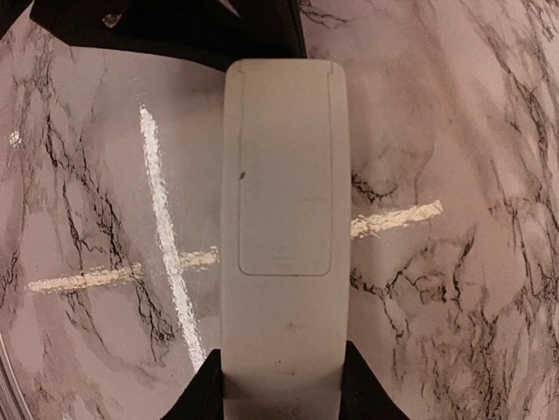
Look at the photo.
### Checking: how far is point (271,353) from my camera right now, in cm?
7.5

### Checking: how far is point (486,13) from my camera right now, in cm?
10.9

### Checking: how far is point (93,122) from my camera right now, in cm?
11.8

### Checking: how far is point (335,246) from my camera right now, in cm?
7.7

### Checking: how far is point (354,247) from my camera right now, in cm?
10.8

